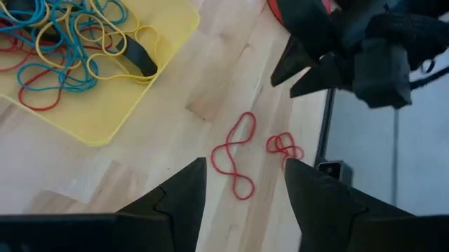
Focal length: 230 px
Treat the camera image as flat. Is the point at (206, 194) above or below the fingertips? below
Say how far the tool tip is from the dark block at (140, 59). 0.219 meters
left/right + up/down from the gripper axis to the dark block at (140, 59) left 0.113 meters, then up 0.040 meters
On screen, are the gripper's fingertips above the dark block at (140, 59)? no
